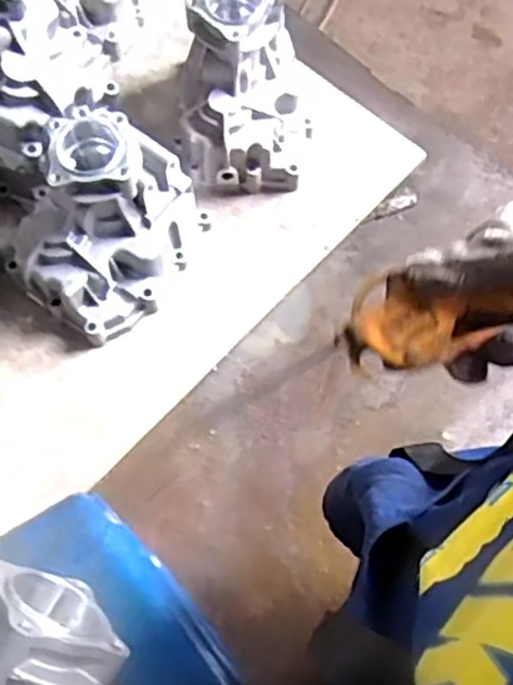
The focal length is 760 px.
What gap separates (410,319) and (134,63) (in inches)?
33.85

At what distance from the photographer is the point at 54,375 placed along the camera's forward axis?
3.096 ft

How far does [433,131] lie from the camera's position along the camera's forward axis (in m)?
1.10

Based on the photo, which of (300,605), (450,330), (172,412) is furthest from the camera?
(172,412)

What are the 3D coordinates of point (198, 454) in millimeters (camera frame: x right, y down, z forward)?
(-70, 138, 922)

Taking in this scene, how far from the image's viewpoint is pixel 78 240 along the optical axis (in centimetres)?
90.5

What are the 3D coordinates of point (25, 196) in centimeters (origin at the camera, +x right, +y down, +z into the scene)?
(-30.5, -19.2, 102.7)

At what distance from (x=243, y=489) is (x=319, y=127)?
1.670ft

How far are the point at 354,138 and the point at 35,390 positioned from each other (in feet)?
1.81

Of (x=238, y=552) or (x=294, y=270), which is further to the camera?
(x=294, y=270)

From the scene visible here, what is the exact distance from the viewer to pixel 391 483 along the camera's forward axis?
436 millimetres

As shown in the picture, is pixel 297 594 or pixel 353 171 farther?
pixel 353 171

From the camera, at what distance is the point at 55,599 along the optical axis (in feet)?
1.73

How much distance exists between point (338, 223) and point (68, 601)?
658 millimetres

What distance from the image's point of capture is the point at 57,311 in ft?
3.09

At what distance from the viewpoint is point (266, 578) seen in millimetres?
859

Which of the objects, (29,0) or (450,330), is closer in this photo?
(450,330)

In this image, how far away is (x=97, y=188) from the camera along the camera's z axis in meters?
0.84

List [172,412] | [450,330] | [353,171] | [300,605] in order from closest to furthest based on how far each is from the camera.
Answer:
[450,330]
[300,605]
[172,412]
[353,171]

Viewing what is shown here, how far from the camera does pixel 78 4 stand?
1069 mm

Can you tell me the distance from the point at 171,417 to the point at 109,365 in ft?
0.33

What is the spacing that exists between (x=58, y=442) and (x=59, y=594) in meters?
0.39

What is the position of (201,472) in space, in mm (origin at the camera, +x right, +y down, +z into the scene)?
(-66, 158, 913)
